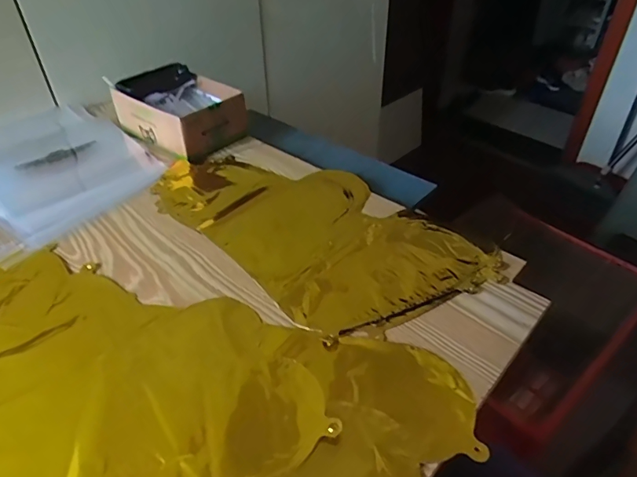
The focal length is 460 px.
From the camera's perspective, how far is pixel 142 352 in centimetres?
42.5

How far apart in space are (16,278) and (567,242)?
3.149 ft

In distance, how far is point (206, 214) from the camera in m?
0.602

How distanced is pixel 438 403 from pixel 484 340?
0.086m

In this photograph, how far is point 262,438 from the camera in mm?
359

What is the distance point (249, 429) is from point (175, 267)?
219 mm

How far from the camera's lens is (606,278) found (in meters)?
0.927

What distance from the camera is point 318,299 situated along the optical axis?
1.528ft

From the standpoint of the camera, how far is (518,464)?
0.598m

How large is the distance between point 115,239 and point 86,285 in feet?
0.265

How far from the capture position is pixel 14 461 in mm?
350

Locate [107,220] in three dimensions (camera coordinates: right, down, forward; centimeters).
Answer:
(-26.6, -2.2, 58.8)

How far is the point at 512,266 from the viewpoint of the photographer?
1.670 feet

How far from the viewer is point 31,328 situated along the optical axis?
45.1cm

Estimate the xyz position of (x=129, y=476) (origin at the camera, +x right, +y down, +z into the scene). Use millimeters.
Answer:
(-137, 173, 338)

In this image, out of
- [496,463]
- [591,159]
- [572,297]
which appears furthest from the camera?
[591,159]

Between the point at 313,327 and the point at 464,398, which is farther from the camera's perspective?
the point at 313,327

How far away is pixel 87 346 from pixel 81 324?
0.104 feet

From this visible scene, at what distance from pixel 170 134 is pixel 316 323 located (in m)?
0.394

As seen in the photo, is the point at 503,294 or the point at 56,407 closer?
the point at 56,407

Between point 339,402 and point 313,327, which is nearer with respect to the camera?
point 339,402

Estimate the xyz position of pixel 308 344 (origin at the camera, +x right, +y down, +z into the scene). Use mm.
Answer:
(-9, 99, 428)

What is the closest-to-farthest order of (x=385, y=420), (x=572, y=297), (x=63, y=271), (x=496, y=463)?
1. (x=385, y=420)
2. (x=63, y=271)
3. (x=496, y=463)
4. (x=572, y=297)
